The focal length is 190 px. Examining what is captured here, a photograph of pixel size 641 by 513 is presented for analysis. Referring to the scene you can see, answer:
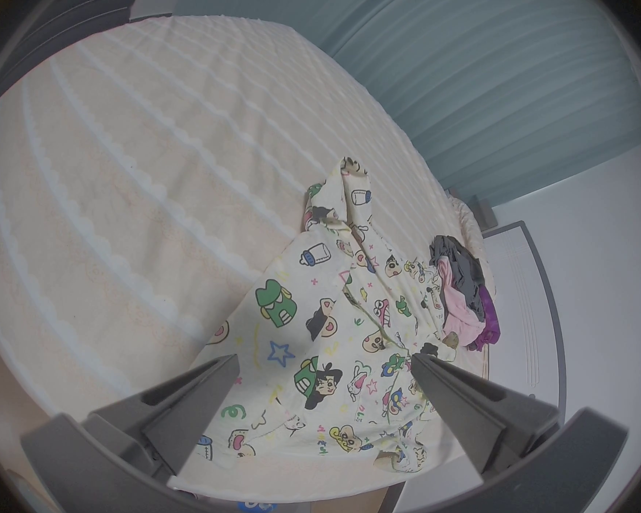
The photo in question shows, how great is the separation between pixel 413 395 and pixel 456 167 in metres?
1.60

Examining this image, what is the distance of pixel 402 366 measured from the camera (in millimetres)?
285

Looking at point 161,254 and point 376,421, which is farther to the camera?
point 376,421

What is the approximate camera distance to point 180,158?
17.5 centimetres

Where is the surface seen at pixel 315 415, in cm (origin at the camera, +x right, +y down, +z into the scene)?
(-0.6, 18.1, 17.4)

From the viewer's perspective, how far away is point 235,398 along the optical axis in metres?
0.14

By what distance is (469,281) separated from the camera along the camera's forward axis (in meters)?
0.51

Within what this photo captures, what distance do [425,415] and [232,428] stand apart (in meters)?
0.37

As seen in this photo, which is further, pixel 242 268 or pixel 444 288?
pixel 444 288

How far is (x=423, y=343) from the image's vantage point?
0.35m

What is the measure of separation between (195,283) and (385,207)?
407 millimetres

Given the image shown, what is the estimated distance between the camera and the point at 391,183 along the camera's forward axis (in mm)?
506

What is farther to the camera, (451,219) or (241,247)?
(451,219)

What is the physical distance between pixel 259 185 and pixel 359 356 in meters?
0.27

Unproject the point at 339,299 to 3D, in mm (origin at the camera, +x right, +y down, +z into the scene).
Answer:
(25, 56, 244)

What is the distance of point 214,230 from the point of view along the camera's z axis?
0.598ft

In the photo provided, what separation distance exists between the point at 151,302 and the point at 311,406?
0.19m

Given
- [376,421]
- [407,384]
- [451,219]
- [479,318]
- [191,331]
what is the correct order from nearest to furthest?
[191,331], [376,421], [407,384], [479,318], [451,219]

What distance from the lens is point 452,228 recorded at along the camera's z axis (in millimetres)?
834

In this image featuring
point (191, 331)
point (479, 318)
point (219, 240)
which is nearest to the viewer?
point (191, 331)

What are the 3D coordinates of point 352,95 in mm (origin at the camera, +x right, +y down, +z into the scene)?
(127, -652, 623)

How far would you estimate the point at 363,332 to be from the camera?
251 mm

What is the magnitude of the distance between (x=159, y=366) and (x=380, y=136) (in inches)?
32.17
